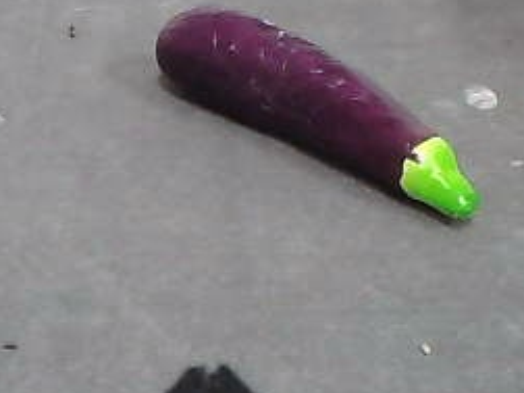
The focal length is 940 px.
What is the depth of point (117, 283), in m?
0.328
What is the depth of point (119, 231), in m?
0.352
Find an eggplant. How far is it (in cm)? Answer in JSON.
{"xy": [240, 65], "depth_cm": 40.6}
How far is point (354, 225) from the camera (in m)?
0.361
